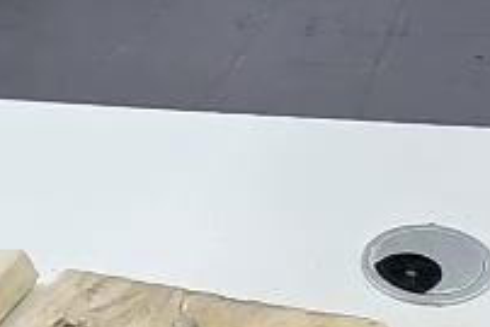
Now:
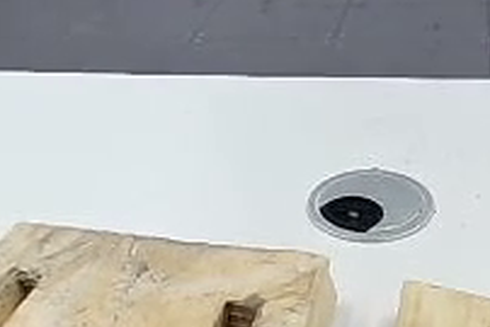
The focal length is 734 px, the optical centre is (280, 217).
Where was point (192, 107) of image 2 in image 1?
[243, 149]
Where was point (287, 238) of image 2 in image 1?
[342, 299]
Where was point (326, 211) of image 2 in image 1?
[381, 268]
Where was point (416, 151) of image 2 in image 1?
[475, 207]
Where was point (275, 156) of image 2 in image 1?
[328, 205]
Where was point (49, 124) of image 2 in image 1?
[99, 161]
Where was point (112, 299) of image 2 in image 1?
out of view
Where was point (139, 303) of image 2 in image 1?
out of view
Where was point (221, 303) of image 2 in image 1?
out of view
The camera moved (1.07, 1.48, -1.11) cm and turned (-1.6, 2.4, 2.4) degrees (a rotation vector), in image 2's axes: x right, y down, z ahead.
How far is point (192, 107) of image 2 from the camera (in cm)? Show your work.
In image 1: (243, 149)
Lens distortion: small
Without the rotation = (243, 149) rotated by (1.6, -2.4, -2.4) degrees = (209, 130)
Shift in y = 130 − 107 = 23 px
Pixels from centre = 130 − 217 = -87 px
Depth = (focal length × move down − pixels from centre × move ahead) / shift = (734 × 1.48 − (-87) × (-1.11)) / 23 = (1086.32 − 96.57) / 23 = 989.75 / 23 = 43.0 cm
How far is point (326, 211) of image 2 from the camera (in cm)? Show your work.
In image 1: (381, 268)
Lens distortion: small
Without the rotation = (381, 268) rotated by (1.6, -2.4, -2.4) degrees = (351, 244)
Shift in y = 244 − 211 = 33 px
Pixels from centre = 244 − 217 = 27 px
Depth = (focal length × move down − pixels from centre × move ahead) / shift = (734 × 1.48 − 27 × (-1.11)) / 33 = (1086.32 − (-29.97)) / 33 = 1116.29 / 33 = 33.8 cm
